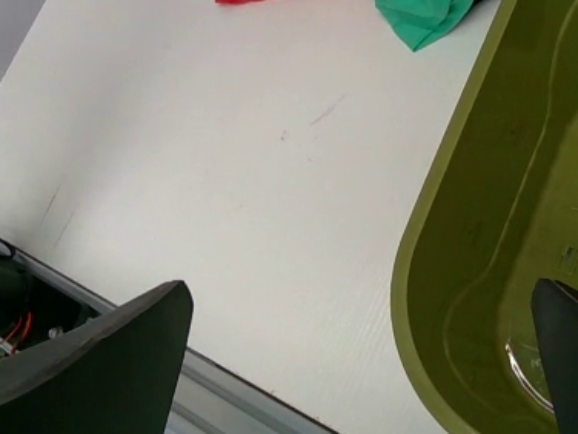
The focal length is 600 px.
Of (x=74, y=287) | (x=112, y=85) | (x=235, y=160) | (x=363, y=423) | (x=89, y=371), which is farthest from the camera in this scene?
(x=112, y=85)

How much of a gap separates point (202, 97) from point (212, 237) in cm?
15.6

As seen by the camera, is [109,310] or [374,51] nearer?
[374,51]

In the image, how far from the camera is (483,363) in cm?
32.6

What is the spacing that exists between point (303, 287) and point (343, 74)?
0.196 metres

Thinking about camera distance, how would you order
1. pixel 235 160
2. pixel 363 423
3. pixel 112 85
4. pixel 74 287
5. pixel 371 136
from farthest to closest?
pixel 112 85
pixel 74 287
pixel 235 160
pixel 371 136
pixel 363 423

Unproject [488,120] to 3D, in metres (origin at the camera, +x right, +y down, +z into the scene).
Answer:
(0.101, -0.049, 0.295)

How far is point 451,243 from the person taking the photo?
0.979 ft

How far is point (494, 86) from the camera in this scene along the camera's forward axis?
0.288 m

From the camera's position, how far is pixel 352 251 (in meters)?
0.481

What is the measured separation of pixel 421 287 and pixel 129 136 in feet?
1.525

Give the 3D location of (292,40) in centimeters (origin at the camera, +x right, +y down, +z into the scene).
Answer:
(0.5, -17.1, 58.8)

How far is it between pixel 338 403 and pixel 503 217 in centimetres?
19.1

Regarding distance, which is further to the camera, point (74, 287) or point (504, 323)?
point (74, 287)

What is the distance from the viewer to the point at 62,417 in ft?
0.306

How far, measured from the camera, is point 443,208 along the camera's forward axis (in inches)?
11.11

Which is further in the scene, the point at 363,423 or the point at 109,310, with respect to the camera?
the point at 109,310

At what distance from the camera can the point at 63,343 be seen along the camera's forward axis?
10.5cm

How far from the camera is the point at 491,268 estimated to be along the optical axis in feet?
1.182

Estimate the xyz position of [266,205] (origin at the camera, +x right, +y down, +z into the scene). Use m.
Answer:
(-0.018, -0.010, 0.540)

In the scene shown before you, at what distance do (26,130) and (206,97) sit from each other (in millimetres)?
271

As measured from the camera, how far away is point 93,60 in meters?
0.740

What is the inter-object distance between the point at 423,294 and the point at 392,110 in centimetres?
26.2
